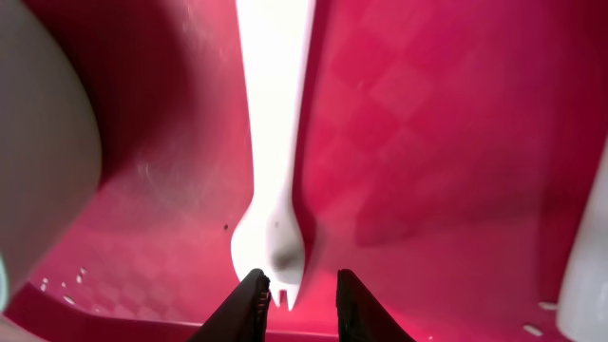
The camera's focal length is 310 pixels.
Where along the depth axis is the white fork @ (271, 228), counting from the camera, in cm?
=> 10.9cm
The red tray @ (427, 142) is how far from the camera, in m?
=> 0.084m
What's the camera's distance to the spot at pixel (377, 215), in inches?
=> 3.9in
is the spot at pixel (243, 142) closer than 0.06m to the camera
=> nope
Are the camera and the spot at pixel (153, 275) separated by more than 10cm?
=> yep
